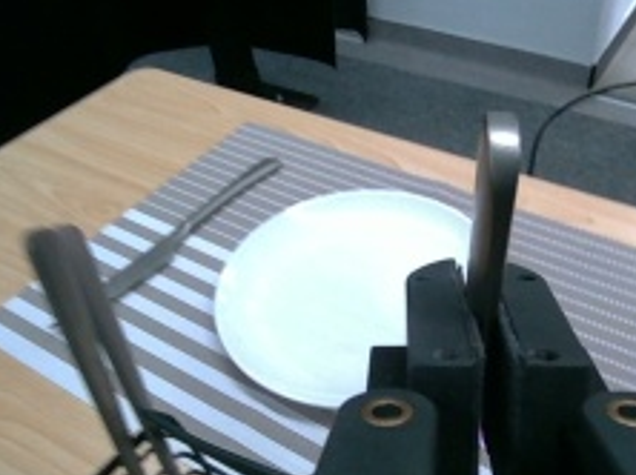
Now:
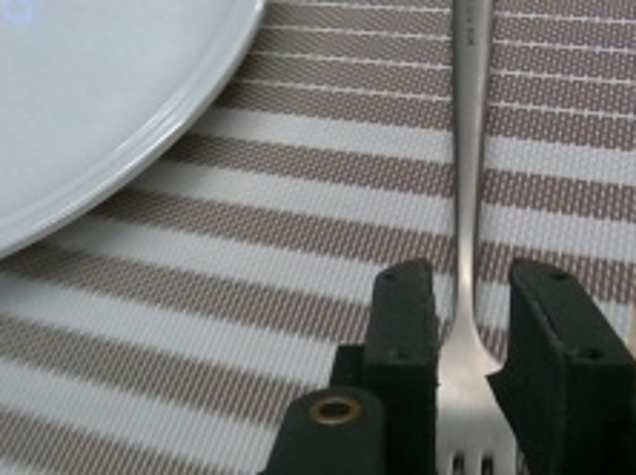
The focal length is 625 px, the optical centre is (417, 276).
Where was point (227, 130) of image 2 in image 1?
hidden
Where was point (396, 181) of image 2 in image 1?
hidden
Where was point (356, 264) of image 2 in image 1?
hidden
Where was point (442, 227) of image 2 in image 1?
hidden
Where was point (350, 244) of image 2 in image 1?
hidden
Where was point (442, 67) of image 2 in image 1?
hidden
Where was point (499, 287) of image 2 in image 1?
out of view
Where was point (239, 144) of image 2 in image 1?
hidden
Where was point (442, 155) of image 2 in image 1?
hidden
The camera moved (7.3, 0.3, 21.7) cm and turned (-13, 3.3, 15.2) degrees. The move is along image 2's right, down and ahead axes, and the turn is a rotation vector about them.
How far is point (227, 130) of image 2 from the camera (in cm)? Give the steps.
Same point in image 1: hidden, so can't triangulate
Estimated depth: about 18.7 cm
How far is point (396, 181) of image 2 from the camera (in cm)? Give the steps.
Same point in image 1: hidden, so can't triangulate
Estimated depth: about 16.8 cm
